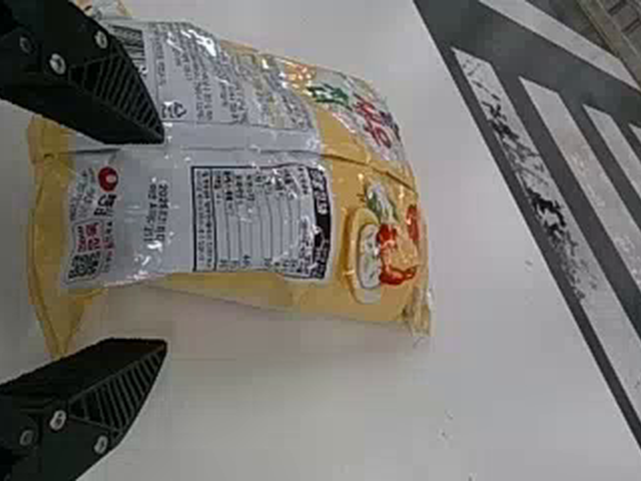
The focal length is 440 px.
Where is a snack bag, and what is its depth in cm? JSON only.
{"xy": [259, 215], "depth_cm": 18.5}
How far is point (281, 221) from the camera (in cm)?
18.9
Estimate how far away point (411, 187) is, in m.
0.271
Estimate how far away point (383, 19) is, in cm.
51.0
